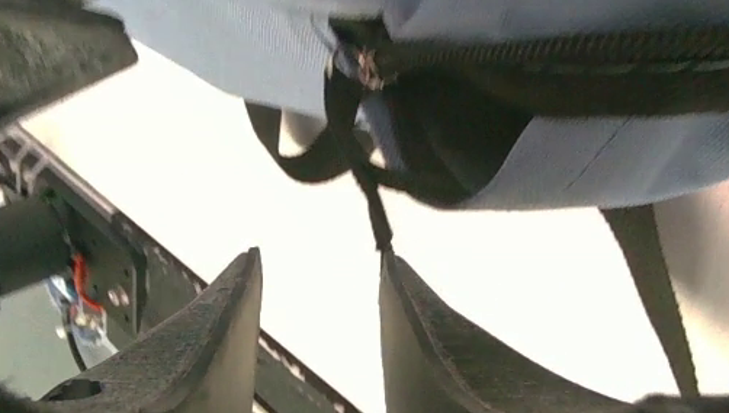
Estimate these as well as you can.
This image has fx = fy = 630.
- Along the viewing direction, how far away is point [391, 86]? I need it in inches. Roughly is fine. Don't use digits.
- five inches
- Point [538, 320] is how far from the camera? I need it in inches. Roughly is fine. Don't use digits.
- nine inches
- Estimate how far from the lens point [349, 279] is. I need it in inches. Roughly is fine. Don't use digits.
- eleven inches
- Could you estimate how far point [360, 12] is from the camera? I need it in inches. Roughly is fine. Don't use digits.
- six inches
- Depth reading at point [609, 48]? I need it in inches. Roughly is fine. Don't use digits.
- four inches
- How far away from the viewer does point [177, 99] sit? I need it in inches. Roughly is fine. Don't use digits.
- thirteen inches
